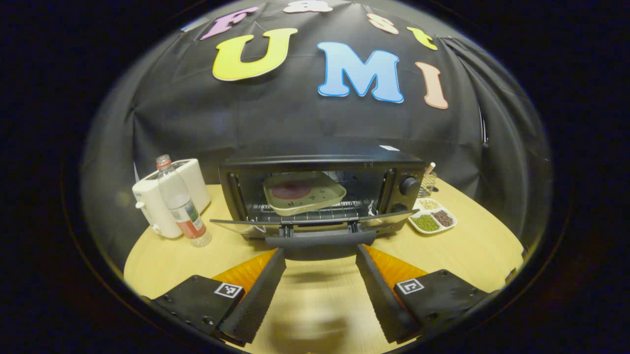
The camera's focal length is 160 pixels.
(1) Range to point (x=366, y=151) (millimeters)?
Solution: 278
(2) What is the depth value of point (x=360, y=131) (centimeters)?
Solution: 56.7
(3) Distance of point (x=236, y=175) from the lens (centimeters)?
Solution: 24.1
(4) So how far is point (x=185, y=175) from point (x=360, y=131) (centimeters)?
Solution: 62.2
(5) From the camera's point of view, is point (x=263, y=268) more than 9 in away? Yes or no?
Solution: No.
